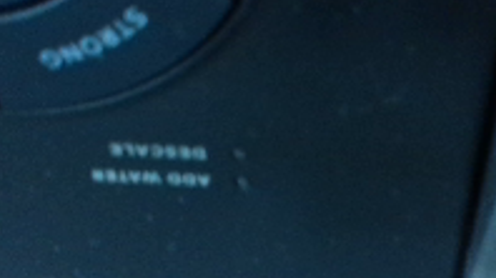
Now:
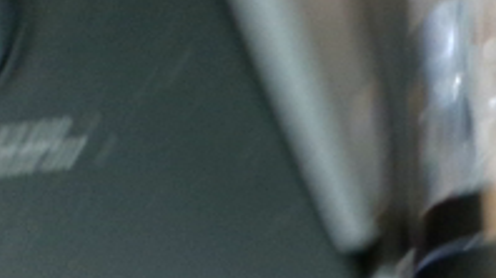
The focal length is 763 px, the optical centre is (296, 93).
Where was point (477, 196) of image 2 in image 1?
out of view
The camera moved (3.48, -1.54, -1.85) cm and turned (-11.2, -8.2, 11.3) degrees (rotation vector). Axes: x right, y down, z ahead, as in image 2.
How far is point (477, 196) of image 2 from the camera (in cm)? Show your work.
Match in image 1: out of view, so can't triangulate
Estimated depth ~ 17.2 cm
